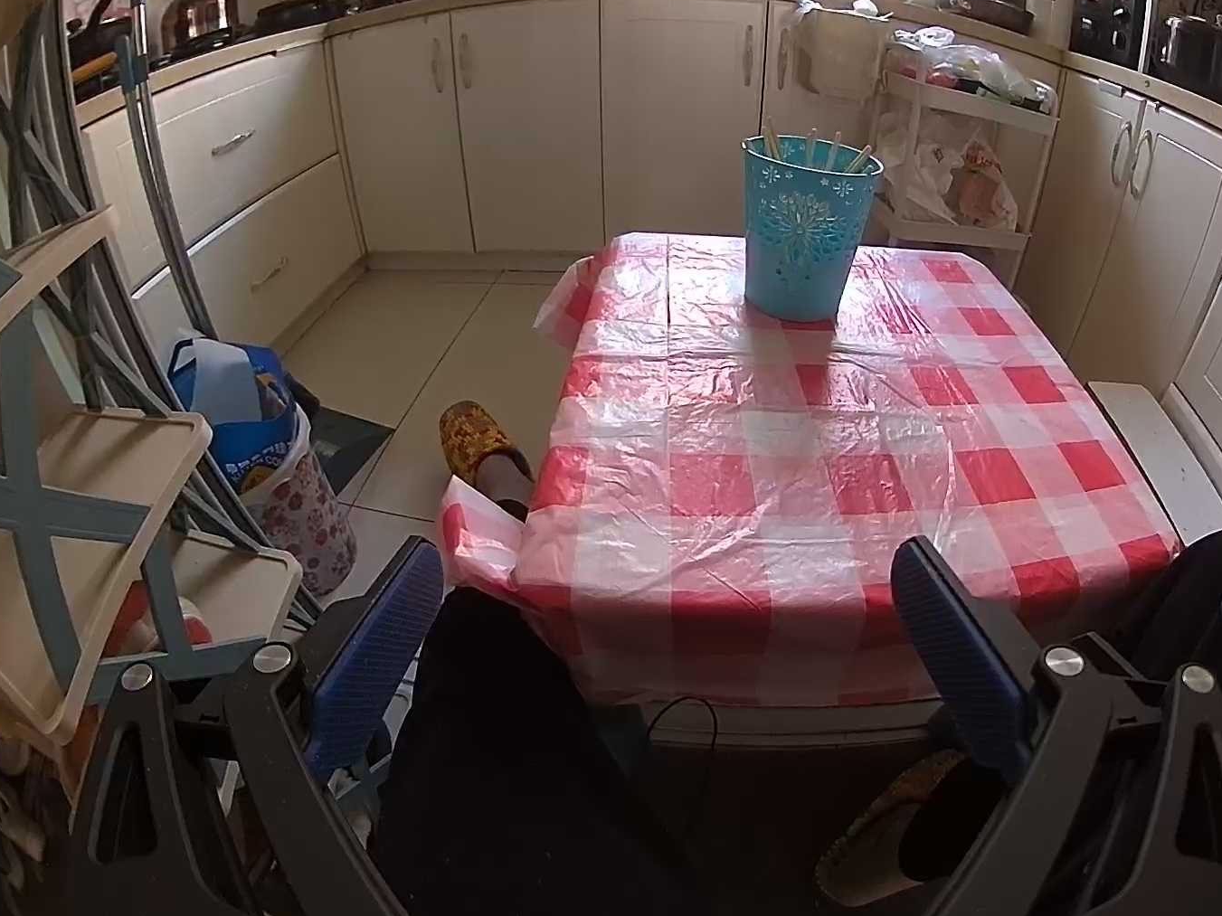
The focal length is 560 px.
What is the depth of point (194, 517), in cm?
39.6
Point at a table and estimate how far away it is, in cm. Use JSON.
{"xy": [760, 504], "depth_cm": 35.3}
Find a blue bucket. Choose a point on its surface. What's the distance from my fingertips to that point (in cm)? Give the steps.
Where the fingertips would meet: pixel (663, 531), depth ≈ 13.1 cm
Blue bucket: pixel (806, 225), depth ≈ 47.0 cm
Ahead = object depth - fingertip depth = 47.0 - 13.1 = 33.9 cm
Right of the fingertips ≈ 12.6 cm
Down from the fingertips ≈ -17.7 cm
Total distance = √(ahead² + right² + down²) = √(33.9² + 12.6² + (-17.7)²) = 40.3 cm
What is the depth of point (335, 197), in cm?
128.2
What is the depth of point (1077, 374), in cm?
99.9
